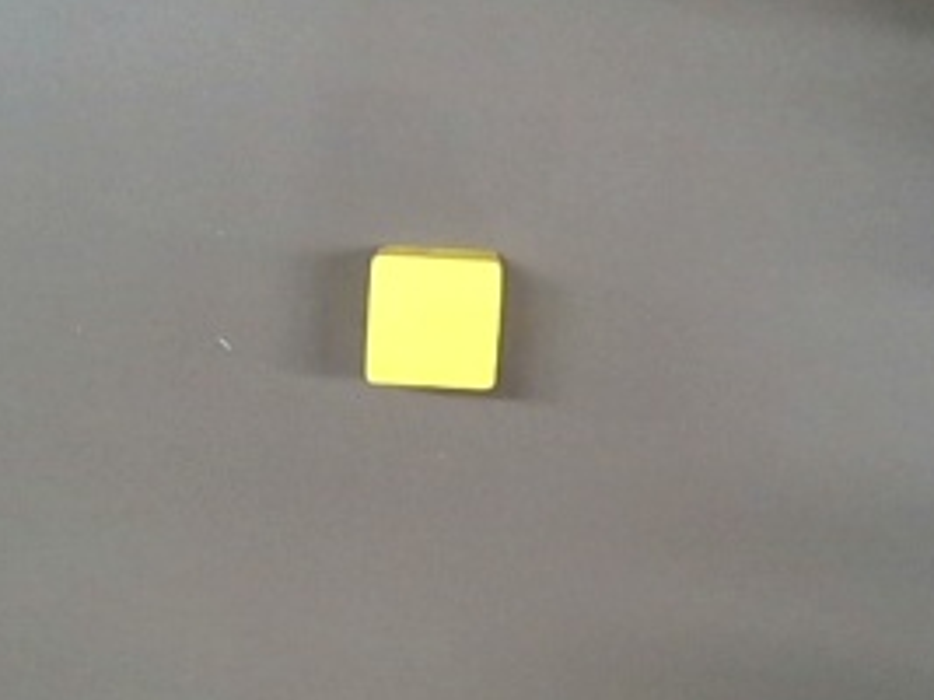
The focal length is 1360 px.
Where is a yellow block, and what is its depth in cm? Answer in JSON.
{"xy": [439, 299], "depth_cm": 51.2}
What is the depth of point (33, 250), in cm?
56.6
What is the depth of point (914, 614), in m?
0.578
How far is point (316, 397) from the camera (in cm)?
57.1
